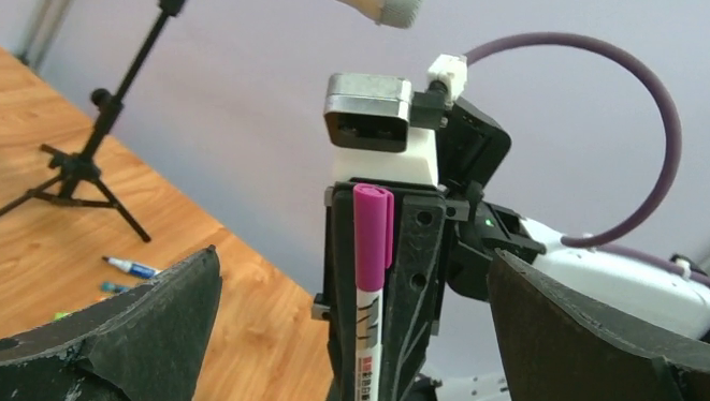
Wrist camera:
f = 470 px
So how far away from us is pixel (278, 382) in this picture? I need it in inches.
22.1 in from the camera.
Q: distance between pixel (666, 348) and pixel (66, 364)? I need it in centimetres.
Estimated: 9.4 cm.
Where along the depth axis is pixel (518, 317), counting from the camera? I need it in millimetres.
120 mm, roughly.
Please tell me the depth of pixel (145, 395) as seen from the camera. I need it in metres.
0.094 m, roughly.
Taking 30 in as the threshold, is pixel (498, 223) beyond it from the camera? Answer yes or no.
No
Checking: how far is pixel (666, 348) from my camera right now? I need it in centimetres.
About 7.4 cm from the camera.
